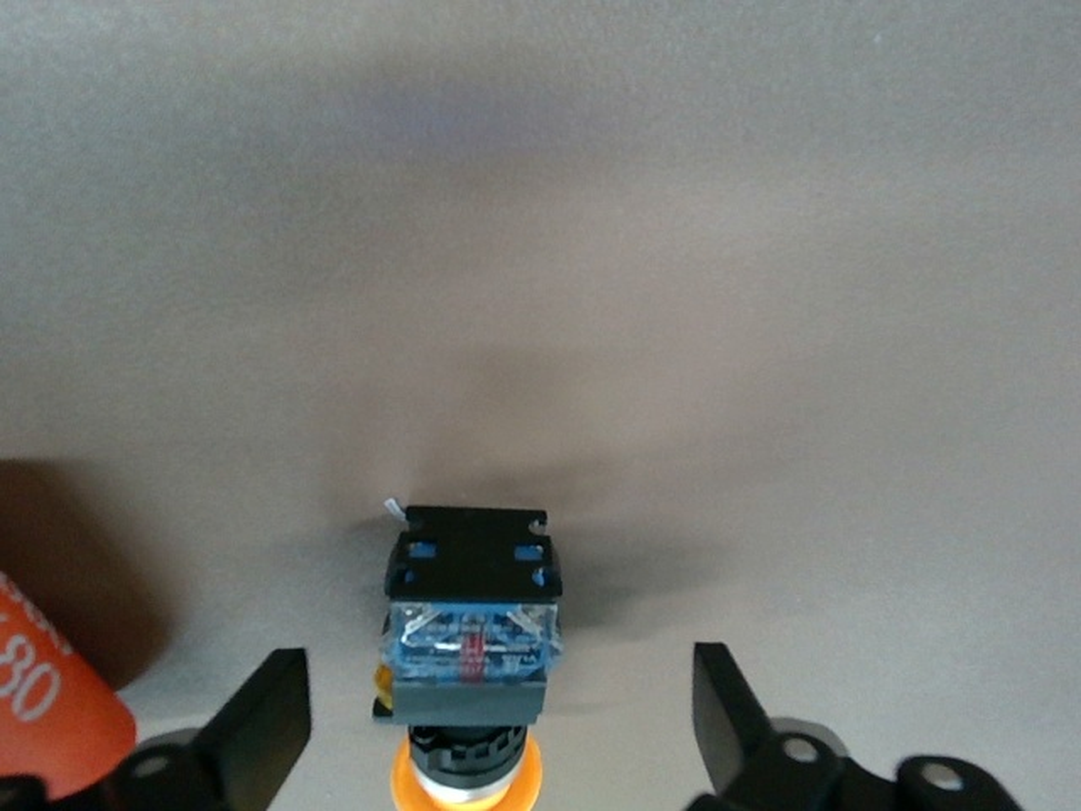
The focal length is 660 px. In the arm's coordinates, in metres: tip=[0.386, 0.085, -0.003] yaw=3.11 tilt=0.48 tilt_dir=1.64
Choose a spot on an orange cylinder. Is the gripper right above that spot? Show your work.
Orange cylinder: pixel (65, 725)
Where the gripper would land: (504, 660)
Offset right in the picture ≈ -0.095 m
Offset up in the picture ≈ 0.010 m (measured in the arm's xy plane; from this camera angle, the point appears below the landing spot)
Picture right, in the arm's axes = (cos(yaw), sin(yaw)) = (cos(3.11), sin(3.11)) = (-1.000, 0.032)
Picture up, in the arm's axes = (-sin(yaw), cos(yaw)) = (-0.032, -1.000)
Move = offset right × picture right + offset up × picture up = -0.095 × (-1.000, 0.032) + 0.010 × (-0.032, -1.000) = (0.095, -0.013) m
New position = tip + move = (0.386, 0.085) + (0.095, -0.013) = (0.481, 0.072) m
Length of the move = √(0.095² + (-0.013)²) = 0.096 m
Lined up (within 0.02 m)? 0.096 ≥ 0.02, so no
